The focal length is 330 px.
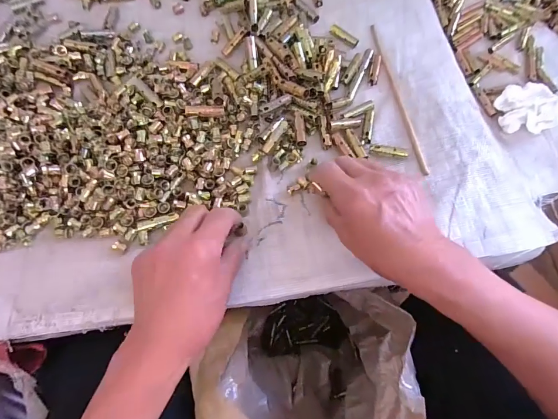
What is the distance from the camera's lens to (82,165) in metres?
0.338

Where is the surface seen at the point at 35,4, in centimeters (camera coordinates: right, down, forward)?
(-31.9, -26.9, 43.4)

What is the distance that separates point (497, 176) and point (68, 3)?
56.8 centimetres

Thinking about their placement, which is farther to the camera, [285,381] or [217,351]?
[285,381]

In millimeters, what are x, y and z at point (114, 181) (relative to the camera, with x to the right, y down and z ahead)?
(-161, -27, 328)

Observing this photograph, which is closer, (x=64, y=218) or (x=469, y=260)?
(x=469, y=260)

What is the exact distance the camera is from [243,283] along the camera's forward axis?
0.314 meters

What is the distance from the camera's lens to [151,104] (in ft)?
1.184

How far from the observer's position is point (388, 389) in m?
0.352

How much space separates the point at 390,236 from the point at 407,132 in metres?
0.131

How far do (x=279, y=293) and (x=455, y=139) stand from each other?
251 millimetres

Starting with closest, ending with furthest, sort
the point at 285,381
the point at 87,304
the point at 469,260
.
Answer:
the point at 469,260 < the point at 87,304 < the point at 285,381

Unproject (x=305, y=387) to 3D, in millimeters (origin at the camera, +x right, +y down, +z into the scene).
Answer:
(41, 274, 525)

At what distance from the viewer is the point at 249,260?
0.324m

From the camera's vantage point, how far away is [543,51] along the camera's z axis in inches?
16.23

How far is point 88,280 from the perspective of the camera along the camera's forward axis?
1.026 ft

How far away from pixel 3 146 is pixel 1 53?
5.35 inches

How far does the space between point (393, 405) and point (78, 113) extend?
44.6cm

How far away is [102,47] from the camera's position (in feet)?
1.320

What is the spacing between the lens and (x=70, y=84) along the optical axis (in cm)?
39.1

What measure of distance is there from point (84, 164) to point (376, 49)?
0.361 meters

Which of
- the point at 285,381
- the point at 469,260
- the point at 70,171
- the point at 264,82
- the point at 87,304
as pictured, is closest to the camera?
the point at 469,260
